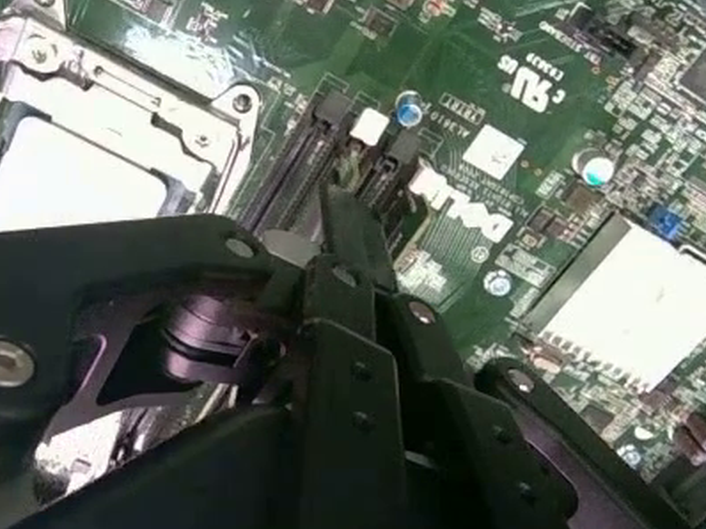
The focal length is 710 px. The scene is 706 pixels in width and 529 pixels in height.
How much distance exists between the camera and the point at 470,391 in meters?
0.109

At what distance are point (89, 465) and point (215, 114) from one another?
141mm

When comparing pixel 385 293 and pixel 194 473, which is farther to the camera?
pixel 385 293

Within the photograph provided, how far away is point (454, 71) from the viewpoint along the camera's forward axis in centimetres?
18.6

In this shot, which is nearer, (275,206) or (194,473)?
(194,473)

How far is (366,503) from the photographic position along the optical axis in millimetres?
74

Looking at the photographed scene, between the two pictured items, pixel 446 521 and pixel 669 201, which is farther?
pixel 669 201

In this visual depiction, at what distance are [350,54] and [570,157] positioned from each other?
6.8cm

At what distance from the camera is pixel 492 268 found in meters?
0.216

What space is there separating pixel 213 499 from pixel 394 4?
0.459 ft

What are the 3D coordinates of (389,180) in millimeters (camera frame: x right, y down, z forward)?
(10, -23, 192)

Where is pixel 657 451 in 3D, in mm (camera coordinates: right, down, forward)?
(106, 66, 255)

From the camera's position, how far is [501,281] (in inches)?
8.56

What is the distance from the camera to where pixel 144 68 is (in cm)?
17.9

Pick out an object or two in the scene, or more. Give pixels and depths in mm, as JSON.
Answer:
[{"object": "heatsink", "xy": [630, 297], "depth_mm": 212}]

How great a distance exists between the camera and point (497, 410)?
4.16 inches

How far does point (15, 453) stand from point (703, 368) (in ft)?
0.740

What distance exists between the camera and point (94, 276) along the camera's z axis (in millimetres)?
90
